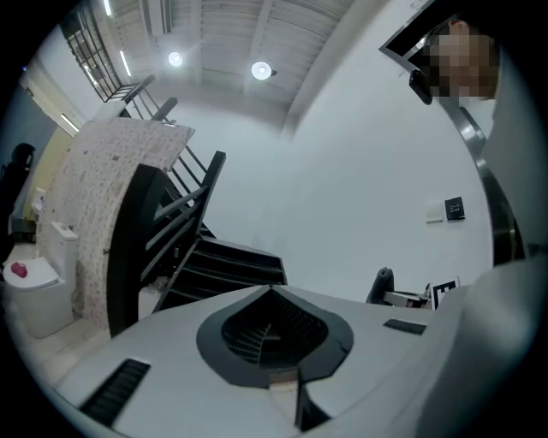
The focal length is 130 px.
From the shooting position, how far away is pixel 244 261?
1.65 m

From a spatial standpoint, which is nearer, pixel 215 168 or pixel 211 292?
pixel 211 292

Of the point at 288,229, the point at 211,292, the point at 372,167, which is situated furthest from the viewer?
the point at 288,229

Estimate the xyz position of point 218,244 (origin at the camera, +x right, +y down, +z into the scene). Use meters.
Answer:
(-0.753, 0.382, 1.615)

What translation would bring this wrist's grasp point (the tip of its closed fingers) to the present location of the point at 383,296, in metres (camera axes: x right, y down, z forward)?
(0.267, 0.154, 0.132)

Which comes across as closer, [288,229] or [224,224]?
[288,229]

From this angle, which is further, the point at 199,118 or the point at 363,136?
the point at 199,118

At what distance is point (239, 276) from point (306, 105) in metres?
4.46

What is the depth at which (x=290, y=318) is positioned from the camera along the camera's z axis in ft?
0.24

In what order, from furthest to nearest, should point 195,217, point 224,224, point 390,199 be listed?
1. point 224,224
2. point 195,217
3. point 390,199

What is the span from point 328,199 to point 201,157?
9.880 ft

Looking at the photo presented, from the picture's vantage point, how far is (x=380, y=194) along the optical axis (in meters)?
0.67

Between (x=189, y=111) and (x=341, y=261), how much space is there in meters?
4.82

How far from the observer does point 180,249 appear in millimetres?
1393

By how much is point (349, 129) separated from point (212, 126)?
135.10 inches

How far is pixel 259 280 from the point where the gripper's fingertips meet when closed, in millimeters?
1556

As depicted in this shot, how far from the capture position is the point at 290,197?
2.21 meters

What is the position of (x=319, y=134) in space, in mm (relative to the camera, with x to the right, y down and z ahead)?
(678, -1243, 1740)

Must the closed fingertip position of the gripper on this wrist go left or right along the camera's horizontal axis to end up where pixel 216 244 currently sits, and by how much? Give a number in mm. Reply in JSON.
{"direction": "left", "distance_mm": 795}

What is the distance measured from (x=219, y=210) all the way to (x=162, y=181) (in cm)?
224.0

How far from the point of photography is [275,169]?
129.39 inches

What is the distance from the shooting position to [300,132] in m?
2.77

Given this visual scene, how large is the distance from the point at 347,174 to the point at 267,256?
1414 mm

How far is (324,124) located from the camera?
5.489ft

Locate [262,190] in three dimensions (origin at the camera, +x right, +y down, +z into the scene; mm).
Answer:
(-317, -616, 3098)

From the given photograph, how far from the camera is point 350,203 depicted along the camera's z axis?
91.2 cm

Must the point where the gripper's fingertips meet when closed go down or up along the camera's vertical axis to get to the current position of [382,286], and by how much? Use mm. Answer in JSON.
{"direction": "down", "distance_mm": 129}
